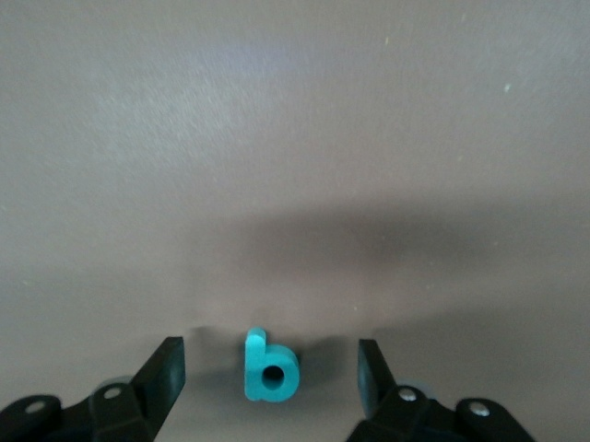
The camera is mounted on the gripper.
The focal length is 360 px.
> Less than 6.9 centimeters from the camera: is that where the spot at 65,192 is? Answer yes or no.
No.
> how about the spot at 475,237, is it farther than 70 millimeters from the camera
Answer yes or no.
Yes.
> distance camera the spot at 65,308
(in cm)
17 centimeters.
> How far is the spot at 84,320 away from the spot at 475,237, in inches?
7 inches.
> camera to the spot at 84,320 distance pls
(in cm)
17 centimeters.
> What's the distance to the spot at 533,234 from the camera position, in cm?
16 centimeters.
